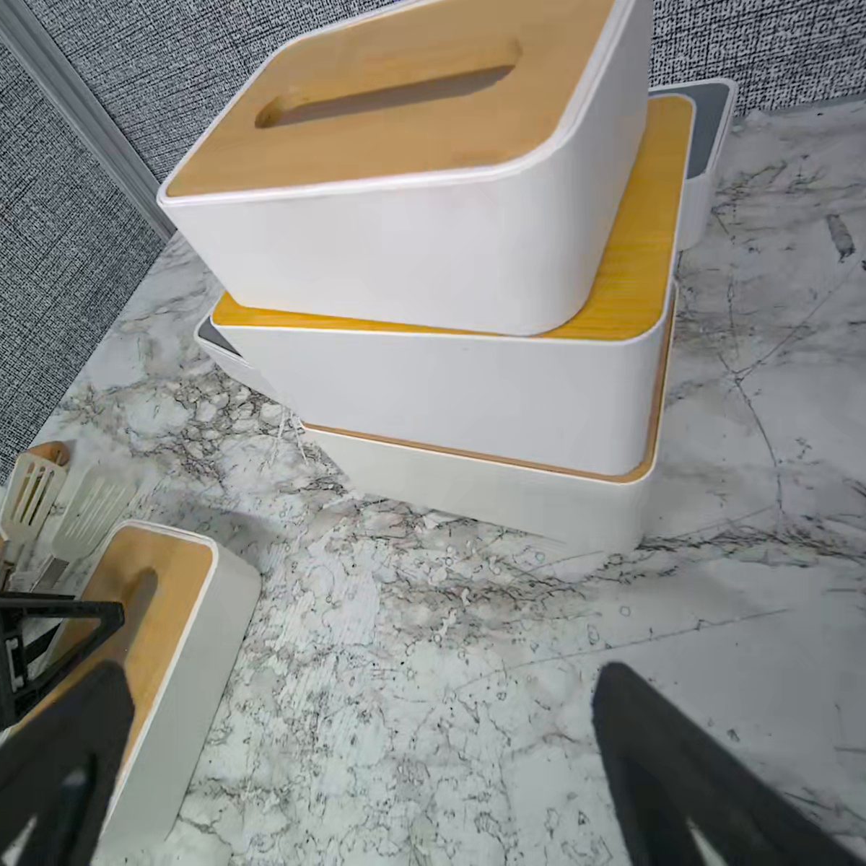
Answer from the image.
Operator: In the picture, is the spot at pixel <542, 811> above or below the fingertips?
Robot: below
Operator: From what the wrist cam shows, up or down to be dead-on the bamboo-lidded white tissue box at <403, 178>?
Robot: up
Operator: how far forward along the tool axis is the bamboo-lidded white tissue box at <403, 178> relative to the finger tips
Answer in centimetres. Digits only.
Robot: 9.5
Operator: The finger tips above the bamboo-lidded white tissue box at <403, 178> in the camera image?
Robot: no
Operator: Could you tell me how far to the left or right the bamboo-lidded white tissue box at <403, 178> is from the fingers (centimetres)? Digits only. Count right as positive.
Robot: 1.0
